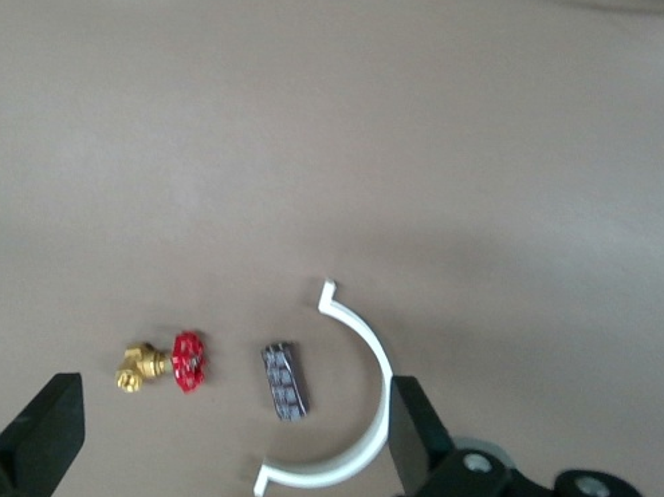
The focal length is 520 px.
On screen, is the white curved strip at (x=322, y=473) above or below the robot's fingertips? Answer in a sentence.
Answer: The white curved strip at (x=322, y=473) appears below the robot's fingertips in the photo.
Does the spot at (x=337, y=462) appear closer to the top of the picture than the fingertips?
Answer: No.
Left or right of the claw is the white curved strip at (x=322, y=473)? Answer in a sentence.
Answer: The lateral correction needed for the white curved strip at (x=322, y=473) is to the right.
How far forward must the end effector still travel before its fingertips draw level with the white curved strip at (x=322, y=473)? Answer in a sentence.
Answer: Looking down the gripper's axis, the fingertips are behind the white curved strip at (x=322, y=473) by 0.274 meters.
